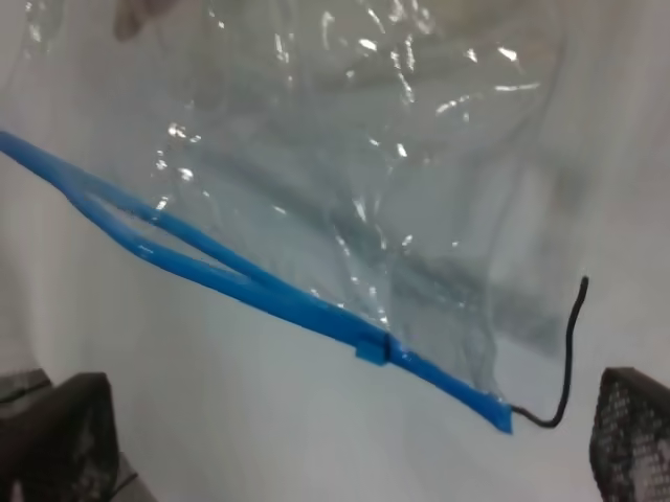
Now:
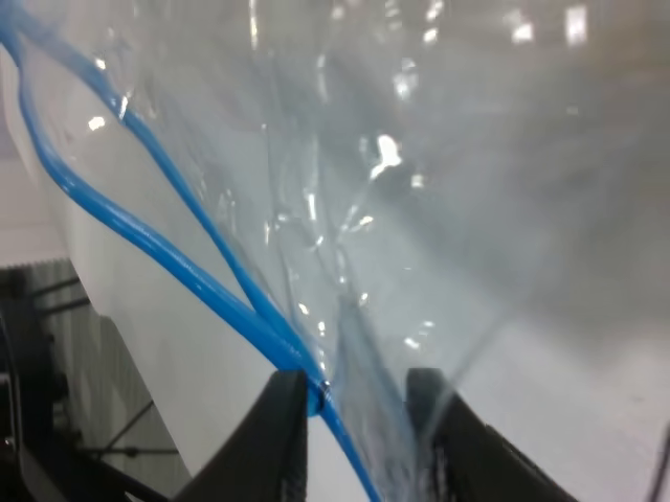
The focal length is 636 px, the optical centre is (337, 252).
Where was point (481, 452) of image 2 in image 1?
on the gripper
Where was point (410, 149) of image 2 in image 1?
[367, 178]
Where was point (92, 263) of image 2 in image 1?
[60, 350]
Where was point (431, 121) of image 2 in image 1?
[381, 155]
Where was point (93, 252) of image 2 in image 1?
[62, 339]
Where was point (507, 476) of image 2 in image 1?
on the gripper
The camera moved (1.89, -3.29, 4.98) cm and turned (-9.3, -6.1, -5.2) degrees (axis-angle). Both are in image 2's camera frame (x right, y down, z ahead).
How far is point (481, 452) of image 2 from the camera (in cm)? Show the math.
Same point in image 1: it moves with the camera, so can't triangulate
Estimated depth ≈ 9.4 cm
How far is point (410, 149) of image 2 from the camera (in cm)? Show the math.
Same point in image 1: (367, 178)
Lens distortion: small
Corrected for the turn = (367, 178) rotated by (9.3, 6.1, 5.2) degrees = (449, 75)
Disparity in y = 75 - 149 = -74 px
Pixels from centre = 75 - 252 = -177 px
Depth = (focal length · move down - pixels from centre · move ahead) / disparity = (636 · (-3.29) - (-177) · 4.98) / (-74) = (-2092.44 - (-881.46)) / (-74) = -1210.98 / (-74) = 16.4 cm
